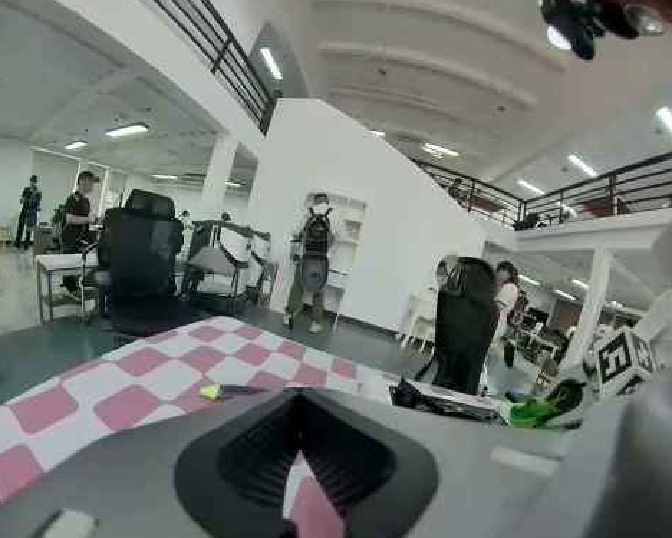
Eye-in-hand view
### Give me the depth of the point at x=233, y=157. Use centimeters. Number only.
272.2

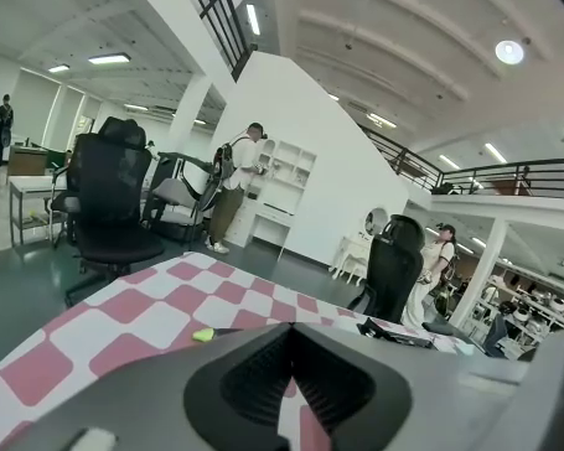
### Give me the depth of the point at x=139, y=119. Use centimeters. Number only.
410.5

